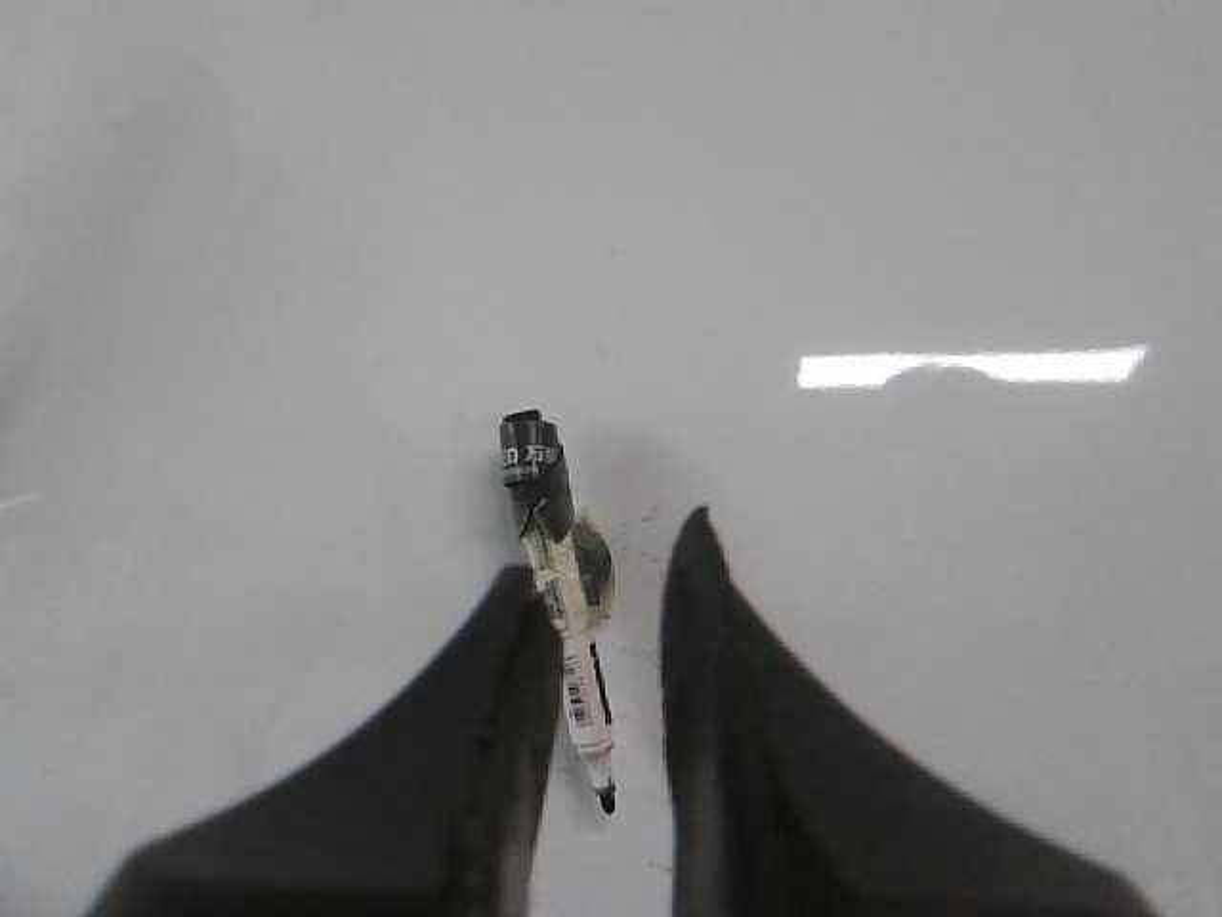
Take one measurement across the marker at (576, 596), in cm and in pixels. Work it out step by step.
Physical size ≈ 11.6 cm
Endpoints: (527, 412), (612, 729)
Apparent size = √((612 - 527)² + (729 - 412)²) = 328 px
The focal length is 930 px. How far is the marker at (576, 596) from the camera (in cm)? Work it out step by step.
Distance = focal length × physical size / apparent size = 930 × 11.6 / 328 = 32.9 cm
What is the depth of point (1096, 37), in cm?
31.0
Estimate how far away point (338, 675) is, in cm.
34.2
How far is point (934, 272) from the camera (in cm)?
31.8
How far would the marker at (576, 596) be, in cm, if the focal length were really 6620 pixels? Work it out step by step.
Distance = focal length × physical size / apparent size = 6620 × 11.6 / 328 = 234.1 cm
